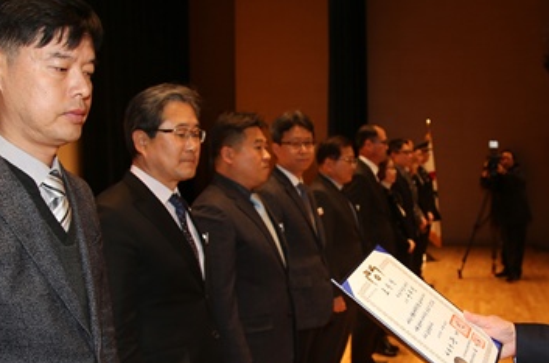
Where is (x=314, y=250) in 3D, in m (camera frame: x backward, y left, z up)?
(-3.29, -0.21, -0.35)

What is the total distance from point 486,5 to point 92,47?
1073 centimetres

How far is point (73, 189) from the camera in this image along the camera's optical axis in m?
1.58

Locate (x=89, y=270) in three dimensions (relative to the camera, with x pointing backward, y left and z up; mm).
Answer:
(-1463, 403, -196)

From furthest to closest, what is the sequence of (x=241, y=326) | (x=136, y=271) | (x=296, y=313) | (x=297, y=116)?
(x=297, y=116), (x=296, y=313), (x=241, y=326), (x=136, y=271)

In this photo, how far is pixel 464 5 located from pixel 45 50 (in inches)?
428

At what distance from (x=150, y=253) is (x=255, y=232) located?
736mm

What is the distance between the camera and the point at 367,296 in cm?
132

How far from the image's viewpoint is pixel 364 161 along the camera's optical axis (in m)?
4.97

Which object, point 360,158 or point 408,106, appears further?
point 408,106

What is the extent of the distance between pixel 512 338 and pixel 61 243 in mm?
1047

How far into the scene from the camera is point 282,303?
8.84ft

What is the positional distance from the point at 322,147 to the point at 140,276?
2.46 metres

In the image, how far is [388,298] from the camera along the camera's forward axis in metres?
1.36

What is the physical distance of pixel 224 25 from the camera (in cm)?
1130

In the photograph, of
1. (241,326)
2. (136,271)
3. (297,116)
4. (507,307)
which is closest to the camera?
(136,271)

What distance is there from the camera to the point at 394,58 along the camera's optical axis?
11.6 m

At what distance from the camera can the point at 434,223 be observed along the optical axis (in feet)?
23.7

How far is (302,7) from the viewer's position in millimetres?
11271

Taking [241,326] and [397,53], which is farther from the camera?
[397,53]

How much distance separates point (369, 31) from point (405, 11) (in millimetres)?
725

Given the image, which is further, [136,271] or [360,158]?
[360,158]

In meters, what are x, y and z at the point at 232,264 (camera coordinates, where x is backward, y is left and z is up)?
(-2.45, 0.16, -0.31)
